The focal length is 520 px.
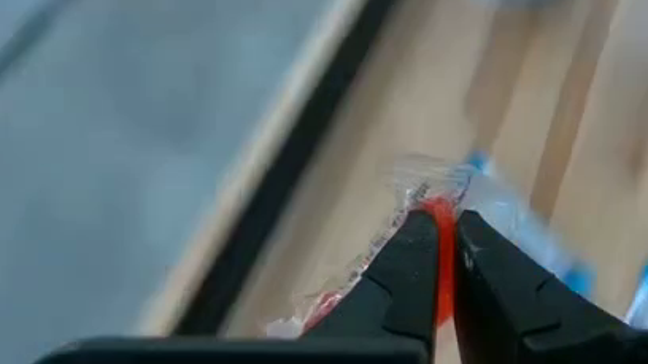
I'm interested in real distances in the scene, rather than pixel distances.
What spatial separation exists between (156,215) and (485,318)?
51.83 inches

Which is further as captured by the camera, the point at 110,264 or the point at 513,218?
the point at 110,264

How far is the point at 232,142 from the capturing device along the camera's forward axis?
1.361 metres

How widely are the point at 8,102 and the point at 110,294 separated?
691 millimetres

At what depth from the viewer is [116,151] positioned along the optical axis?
1.418m

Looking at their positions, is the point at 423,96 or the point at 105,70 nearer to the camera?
the point at 423,96

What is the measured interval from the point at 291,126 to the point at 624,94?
0.686ft

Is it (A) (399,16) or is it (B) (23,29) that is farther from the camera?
(B) (23,29)

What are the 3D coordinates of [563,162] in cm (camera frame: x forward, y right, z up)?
(28.7, 14.1, 1.1)

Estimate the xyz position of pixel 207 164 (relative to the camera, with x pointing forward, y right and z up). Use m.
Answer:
(1.349, -0.287, 0.046)

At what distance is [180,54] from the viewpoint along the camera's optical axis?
59.64 inches

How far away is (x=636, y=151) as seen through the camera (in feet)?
0.920

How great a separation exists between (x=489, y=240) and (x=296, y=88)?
261 millimetres

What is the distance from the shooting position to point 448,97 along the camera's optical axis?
31.8 cm

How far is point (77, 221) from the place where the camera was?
1.356 metres

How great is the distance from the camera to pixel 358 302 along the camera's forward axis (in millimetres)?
68

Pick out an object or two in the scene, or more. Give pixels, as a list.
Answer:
- reddish candy [445,266]

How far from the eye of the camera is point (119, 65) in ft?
5.050
